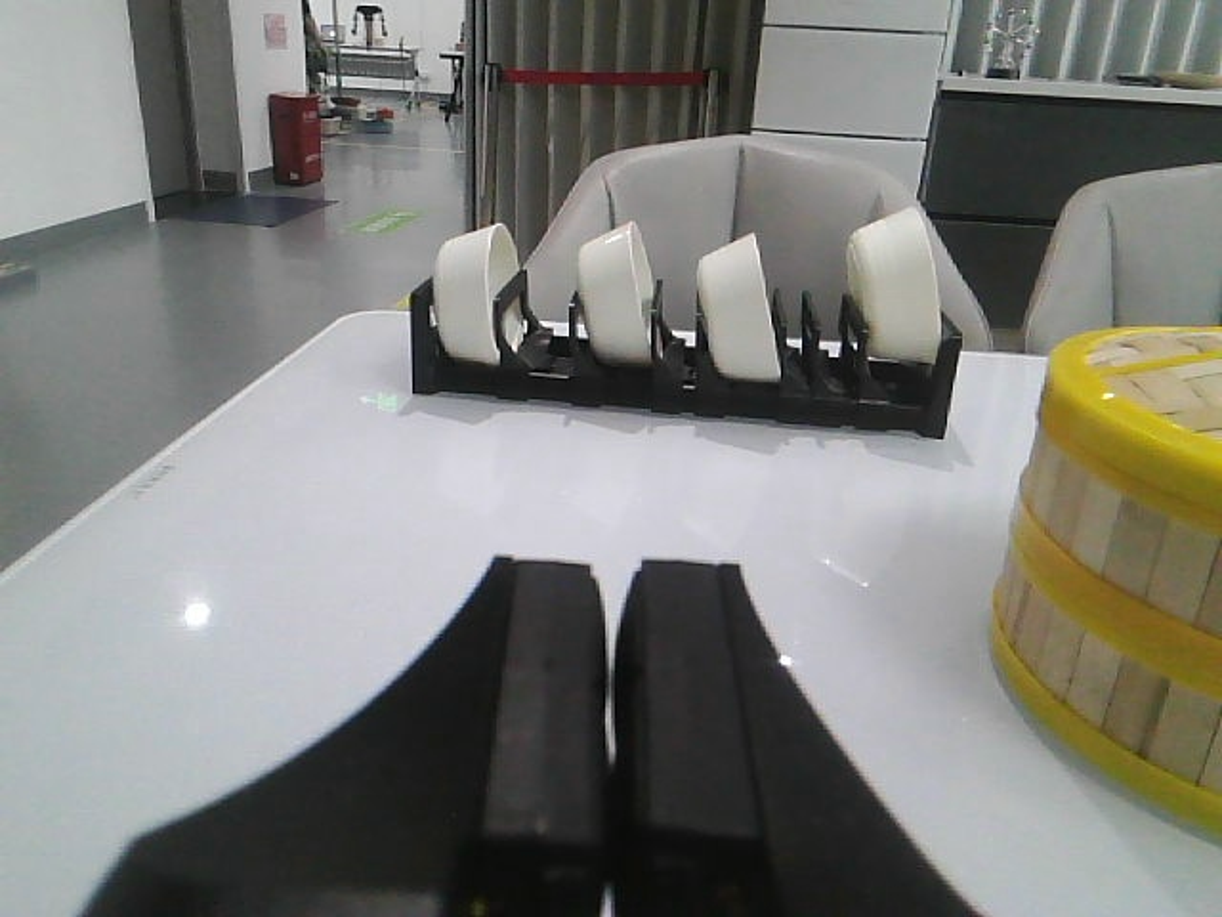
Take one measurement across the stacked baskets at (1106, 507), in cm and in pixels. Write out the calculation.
Actual size ~ 19.3 cm
Edge pixels: (1106, 329), (1106, 770)
Size in pixels = 770 - 329 = 441 px
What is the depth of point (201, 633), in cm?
43.3
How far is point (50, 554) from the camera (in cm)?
48.9
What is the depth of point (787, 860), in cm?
7.0
